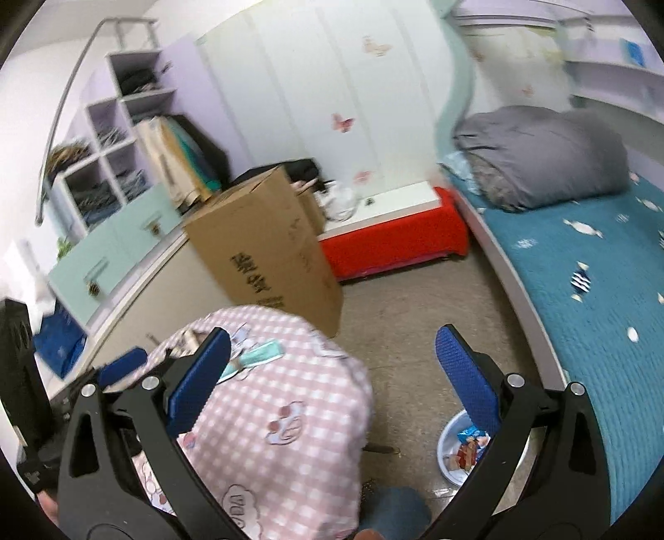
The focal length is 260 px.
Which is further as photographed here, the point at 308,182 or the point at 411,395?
the point at 308,182

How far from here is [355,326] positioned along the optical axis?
1297 millimetres

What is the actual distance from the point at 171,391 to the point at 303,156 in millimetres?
1580

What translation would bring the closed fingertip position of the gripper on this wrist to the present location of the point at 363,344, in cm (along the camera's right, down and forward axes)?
(14.4, 39.2, 105.6)

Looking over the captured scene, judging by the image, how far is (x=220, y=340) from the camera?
9.9cm

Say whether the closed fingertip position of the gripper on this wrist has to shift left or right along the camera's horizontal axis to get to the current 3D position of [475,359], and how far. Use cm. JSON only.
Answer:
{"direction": "right", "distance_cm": 5.1}

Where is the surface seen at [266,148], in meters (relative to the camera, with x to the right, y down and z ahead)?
(-0.421, -0.672, 1.474)

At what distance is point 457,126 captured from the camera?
1.197 m

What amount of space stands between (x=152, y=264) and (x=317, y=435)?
1064 mm

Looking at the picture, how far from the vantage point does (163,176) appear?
100.9 cm

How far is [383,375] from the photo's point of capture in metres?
1.001

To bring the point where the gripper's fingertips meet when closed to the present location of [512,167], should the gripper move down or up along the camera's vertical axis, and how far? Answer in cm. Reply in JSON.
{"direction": "up", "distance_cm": 37.4}

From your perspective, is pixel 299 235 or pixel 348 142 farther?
pixel 348 142

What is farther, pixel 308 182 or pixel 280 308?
pixel 308 182

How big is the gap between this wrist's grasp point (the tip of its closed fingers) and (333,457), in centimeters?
19.2

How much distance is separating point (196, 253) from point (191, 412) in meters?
1.207

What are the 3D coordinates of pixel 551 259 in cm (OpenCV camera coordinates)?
(68.3, 1.1, 58.8)

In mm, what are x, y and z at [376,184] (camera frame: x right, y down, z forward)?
(265, -446, 1547)

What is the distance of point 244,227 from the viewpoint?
0.974m

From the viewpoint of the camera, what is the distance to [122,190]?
0.852 m

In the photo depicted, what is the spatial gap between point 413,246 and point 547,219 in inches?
29.01

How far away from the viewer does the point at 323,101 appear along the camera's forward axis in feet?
4.204

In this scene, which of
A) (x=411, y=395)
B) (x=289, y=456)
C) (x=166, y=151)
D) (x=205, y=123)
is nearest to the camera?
(x=289, y=456)

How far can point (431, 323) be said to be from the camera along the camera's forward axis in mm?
1118

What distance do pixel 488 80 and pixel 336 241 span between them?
1349 mm

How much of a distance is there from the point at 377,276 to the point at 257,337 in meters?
1.206

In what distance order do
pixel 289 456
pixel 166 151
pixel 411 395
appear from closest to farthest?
pixel 289 456, pixel 411 395, pixel 166 151
